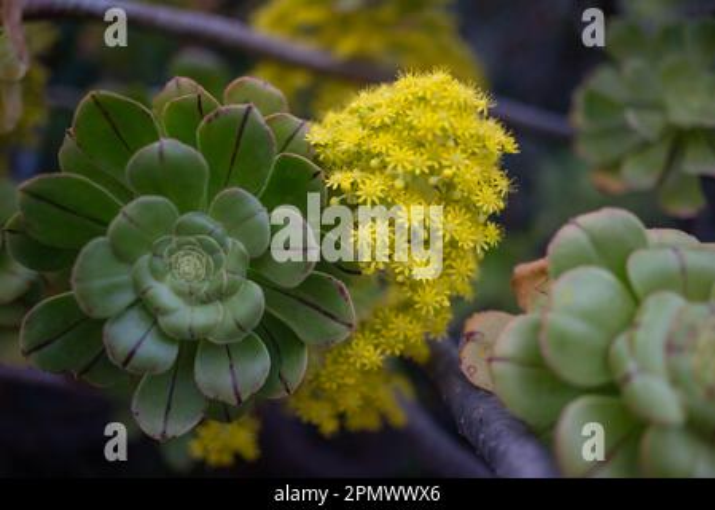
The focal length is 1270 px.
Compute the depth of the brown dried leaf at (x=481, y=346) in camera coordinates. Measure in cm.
56.5 cm
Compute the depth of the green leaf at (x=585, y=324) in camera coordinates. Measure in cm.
50.4 cm
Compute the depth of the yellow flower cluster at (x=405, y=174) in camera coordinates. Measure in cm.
55.2 cm
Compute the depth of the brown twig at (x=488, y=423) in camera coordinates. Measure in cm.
54.2 cm
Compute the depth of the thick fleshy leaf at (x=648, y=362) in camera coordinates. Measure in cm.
48.7 cm
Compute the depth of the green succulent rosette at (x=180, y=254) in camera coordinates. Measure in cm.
54.6 cm
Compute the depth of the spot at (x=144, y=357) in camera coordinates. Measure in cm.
53.1 cm
